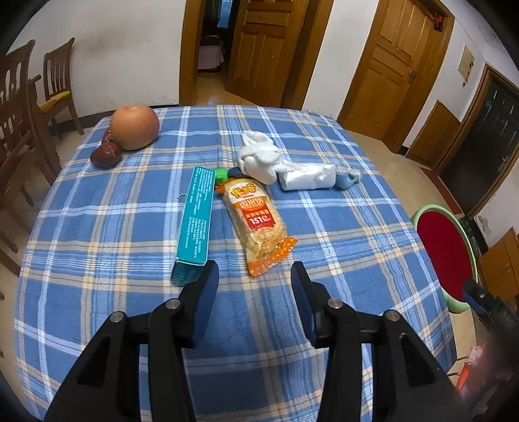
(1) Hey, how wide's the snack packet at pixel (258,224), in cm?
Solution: The true width of the snack packet at pixel (258,224) is 4.3 cm.
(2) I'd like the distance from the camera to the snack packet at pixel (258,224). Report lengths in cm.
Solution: The camera is separated from the snack packet at pixel (258,224) by 17.3 cm.
